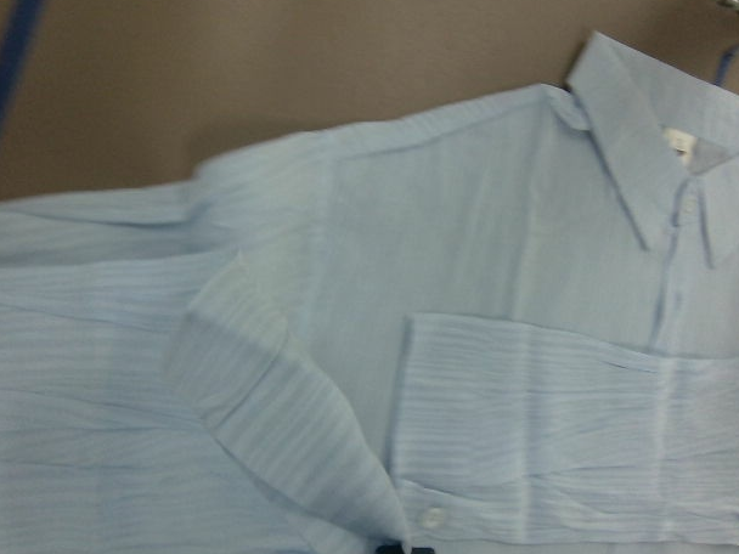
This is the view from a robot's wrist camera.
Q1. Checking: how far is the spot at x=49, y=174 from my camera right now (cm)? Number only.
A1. 22.4

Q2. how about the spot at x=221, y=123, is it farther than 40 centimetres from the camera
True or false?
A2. False

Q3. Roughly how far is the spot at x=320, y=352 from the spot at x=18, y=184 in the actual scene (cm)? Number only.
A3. 14.4

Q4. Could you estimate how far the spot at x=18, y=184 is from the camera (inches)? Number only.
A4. 8.6

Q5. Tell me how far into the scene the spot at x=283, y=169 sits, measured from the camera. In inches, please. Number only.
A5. 10.4

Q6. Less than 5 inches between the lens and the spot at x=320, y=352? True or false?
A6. False

